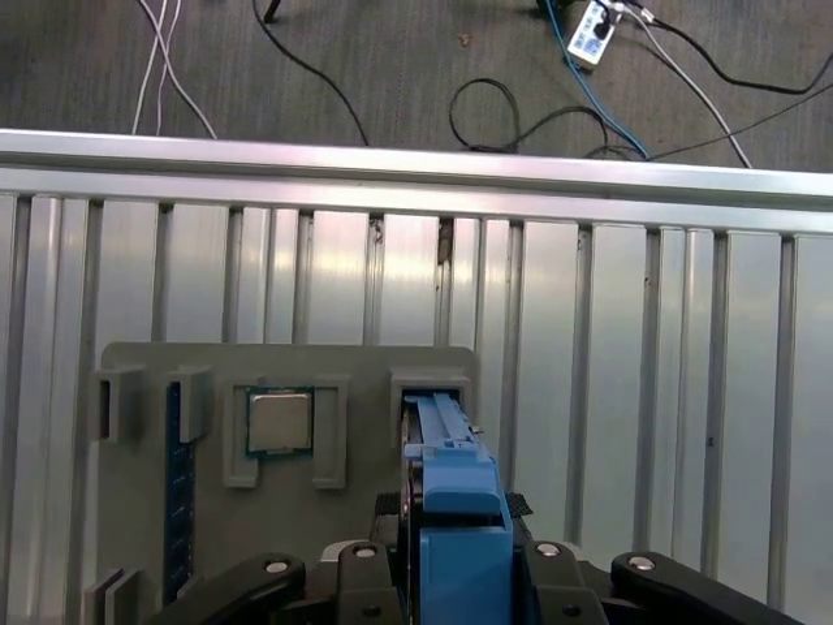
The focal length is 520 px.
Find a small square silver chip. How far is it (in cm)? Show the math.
Pixel: (280, 421)
Edges: (249, 421), (311, 421)
Size in the image = 311 - 249 = 62 px
Actual size ~ 3.2 cm
Distance = focal length * actual size / size in the image = 520 * 3.2 / 62 = 26.8 cm
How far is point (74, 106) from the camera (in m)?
1.139
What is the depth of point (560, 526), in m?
0.292
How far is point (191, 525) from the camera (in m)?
0.279
